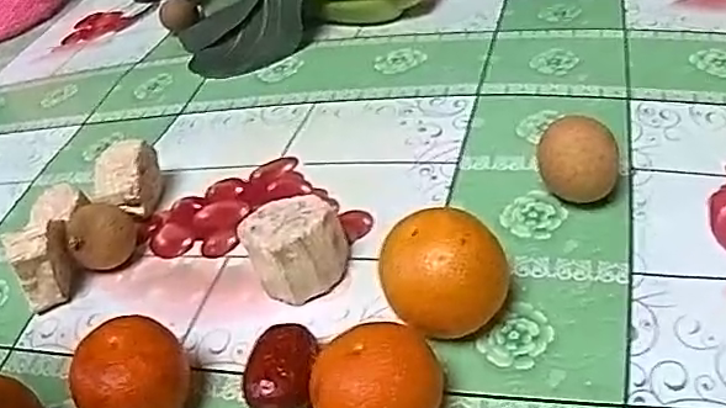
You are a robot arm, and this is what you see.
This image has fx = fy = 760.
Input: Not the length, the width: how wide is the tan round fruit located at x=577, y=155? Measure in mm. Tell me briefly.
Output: The estimated width of the tan round fruit located at x=577, y=155 is 25 mm.
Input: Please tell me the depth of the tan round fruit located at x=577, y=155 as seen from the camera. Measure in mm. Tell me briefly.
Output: Looking through the camera, the tan round fruit located at x=577, y=155 is about 214 mm away.
